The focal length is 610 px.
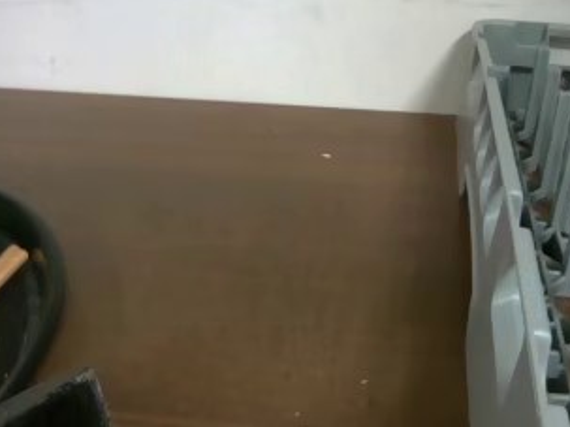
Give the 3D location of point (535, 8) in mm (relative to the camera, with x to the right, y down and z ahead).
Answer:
(233, -192, 532)

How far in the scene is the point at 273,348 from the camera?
0.346 metres

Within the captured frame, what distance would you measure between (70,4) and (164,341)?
39.7 centimetres

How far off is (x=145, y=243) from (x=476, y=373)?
245mm

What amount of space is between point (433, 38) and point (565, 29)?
0.407ft

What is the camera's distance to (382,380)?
1.054 feet

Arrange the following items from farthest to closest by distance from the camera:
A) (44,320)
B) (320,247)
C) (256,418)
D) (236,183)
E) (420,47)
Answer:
(420,47) → (236,183) → (320,247) → (44,320) → (256,418)

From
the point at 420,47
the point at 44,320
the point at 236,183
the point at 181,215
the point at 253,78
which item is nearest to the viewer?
the point at 44,320

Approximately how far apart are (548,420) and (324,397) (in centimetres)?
16.1

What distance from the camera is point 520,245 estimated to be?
0.238 m

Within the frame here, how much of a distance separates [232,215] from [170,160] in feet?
0.345

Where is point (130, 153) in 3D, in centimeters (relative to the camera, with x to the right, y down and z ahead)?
(-12.8, -5.2, 55.0)

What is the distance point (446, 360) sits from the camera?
328 millimetres

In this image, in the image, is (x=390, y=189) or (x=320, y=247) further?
(x=390, y=189)

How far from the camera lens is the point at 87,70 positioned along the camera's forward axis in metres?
0.649

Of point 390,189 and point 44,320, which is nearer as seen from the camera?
point 44,320

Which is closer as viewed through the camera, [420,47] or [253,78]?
[420,47]

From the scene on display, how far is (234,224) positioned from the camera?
45.0 cm

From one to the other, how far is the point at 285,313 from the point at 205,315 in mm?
46

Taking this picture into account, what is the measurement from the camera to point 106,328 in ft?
1.214

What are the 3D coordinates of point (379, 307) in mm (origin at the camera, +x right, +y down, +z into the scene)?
(57, 56, 367)

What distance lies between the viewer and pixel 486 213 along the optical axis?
12.15 inches

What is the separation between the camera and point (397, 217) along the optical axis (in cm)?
45.0
